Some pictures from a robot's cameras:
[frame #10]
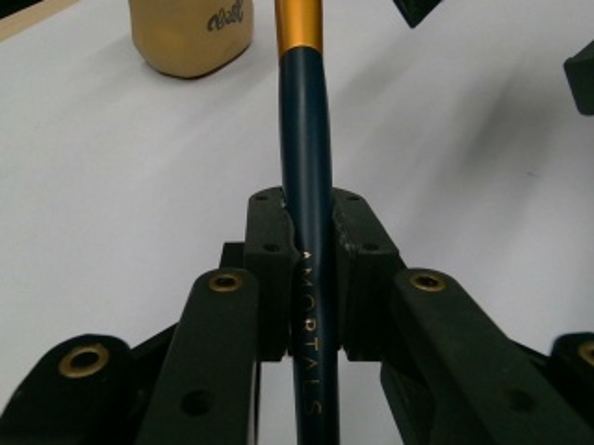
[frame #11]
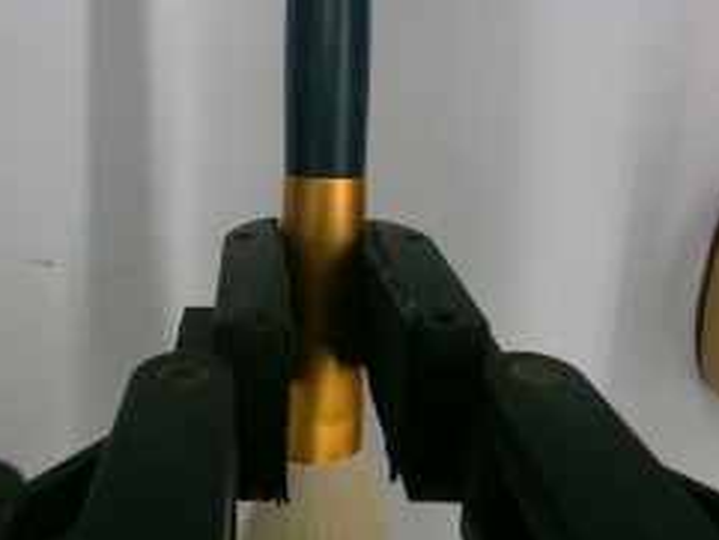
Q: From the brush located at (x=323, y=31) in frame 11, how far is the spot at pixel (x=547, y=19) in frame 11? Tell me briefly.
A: Best guess: 12cm.
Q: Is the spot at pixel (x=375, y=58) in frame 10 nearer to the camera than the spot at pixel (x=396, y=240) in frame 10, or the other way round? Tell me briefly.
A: Should be the spot at pixel (x=396, y=240) in frame 10.
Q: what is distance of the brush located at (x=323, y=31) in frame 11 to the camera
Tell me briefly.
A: 8cm.
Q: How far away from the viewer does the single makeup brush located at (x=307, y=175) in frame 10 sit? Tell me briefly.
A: About 9cm from the camera.
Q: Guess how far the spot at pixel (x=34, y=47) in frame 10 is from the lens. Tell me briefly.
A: Estimated at 30cm.
